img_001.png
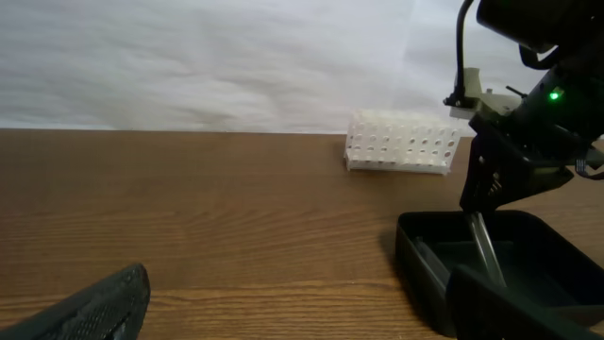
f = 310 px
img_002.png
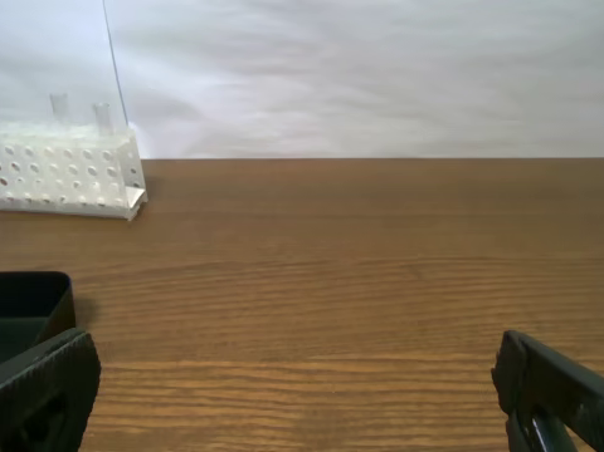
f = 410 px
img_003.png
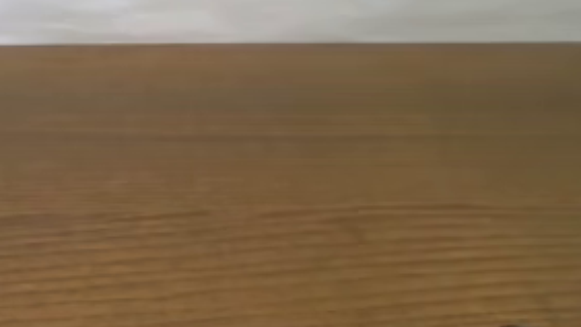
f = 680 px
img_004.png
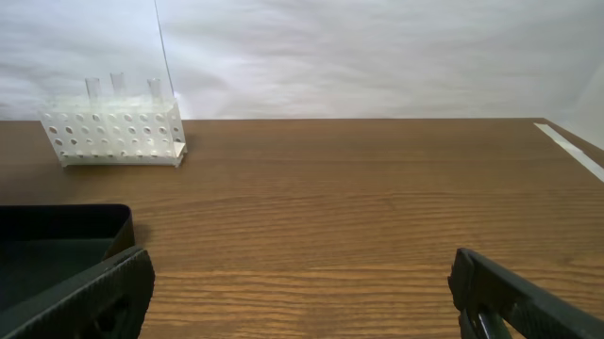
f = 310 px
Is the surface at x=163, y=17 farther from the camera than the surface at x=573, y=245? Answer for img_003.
yep

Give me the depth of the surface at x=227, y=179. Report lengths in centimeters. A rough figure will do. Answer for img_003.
The image puts the surface at x=227, y=179 at a depth of 45 centimeters.

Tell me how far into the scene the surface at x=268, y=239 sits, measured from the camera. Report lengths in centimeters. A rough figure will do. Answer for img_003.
Relative to the camera, the surface at x=268, y=239 sits at a depth of 40 centimeters.

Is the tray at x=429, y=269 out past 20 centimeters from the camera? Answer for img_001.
yep

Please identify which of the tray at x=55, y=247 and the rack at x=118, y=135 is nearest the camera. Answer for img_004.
Out of the tray at x=55, y=247 and the rack at x=118, y=135, closest to the camera is the tray.

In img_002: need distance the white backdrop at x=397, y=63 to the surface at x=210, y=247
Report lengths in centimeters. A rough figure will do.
A string stretched from the white backdrop at x=397, y=63 to the surface at x=210, y=247 would measure 36 centimeters.

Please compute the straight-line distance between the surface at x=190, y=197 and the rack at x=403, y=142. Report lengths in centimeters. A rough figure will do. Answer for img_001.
The distance from the surface at x=190, y=197 to the rack at x=403, y=142 is 34 centimeters.

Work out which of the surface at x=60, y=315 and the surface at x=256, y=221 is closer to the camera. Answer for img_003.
The surface at x=60, y=315 and the surface at x=256, y=221 differ in depth, and the closer of them is the surface at x=60, y=315.

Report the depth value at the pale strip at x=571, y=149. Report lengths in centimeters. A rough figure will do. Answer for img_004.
The estimated depth of the pale strip at x=571, y=149 from the camera is 55 centimeters.

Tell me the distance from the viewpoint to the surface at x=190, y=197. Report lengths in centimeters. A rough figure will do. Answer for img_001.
Measured from the camera, the surface at x=190, y=197 is 43 centimeters away.

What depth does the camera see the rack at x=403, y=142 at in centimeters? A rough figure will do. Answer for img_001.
The estimated depth of the rack at x=403, y=142 from the camera is 50 centimeters.

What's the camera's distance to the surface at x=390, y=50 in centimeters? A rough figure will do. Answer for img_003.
The camera depth at the surface at x=390, y=50 is 66 centimeters.

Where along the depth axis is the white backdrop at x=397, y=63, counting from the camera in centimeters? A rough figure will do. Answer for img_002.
From the lens, the white backdrop at x=397, y=63 is about 57 centimeters away.

